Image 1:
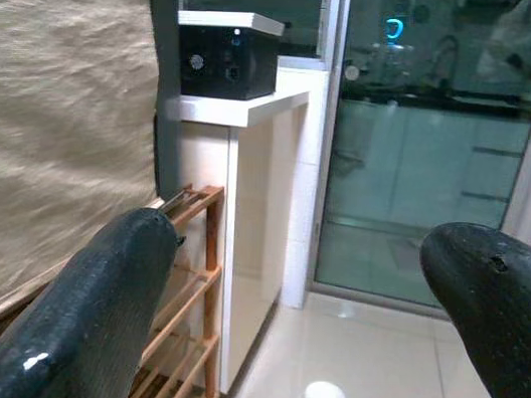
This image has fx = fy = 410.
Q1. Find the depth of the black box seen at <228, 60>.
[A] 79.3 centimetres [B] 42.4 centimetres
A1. A

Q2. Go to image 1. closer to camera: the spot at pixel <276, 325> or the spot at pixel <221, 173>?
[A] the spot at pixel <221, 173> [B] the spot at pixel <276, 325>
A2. A

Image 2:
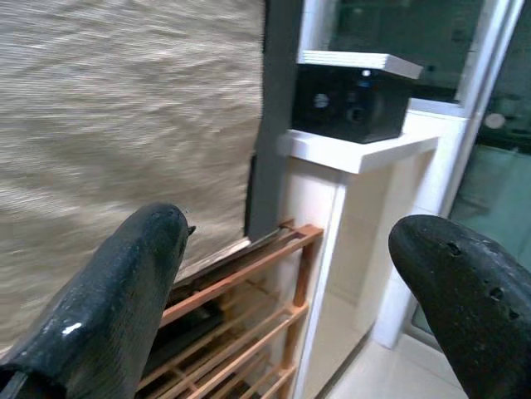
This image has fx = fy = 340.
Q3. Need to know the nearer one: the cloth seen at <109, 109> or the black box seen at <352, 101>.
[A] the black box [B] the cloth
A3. B

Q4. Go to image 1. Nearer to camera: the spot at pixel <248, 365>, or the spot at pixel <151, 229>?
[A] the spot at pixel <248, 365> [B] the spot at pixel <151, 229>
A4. B

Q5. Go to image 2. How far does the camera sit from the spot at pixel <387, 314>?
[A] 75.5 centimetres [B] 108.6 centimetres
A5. B

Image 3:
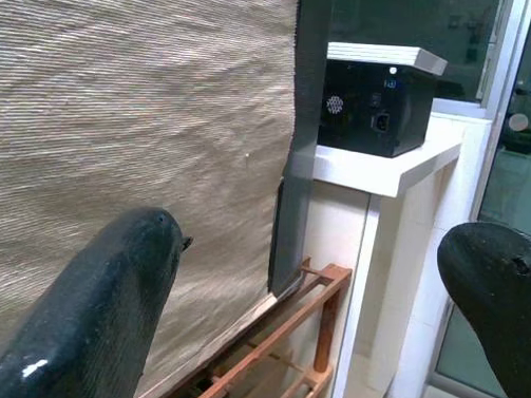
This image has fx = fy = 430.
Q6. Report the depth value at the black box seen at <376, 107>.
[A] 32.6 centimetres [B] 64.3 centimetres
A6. B

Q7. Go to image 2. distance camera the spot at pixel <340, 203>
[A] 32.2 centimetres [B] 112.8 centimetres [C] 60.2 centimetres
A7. C

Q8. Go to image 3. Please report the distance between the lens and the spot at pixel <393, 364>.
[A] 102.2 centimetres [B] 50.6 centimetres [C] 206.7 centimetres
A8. A

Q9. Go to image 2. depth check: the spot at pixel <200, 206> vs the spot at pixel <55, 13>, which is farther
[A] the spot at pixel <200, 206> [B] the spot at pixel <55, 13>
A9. A

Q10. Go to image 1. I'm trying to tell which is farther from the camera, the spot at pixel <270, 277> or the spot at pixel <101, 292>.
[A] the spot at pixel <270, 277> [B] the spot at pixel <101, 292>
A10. A

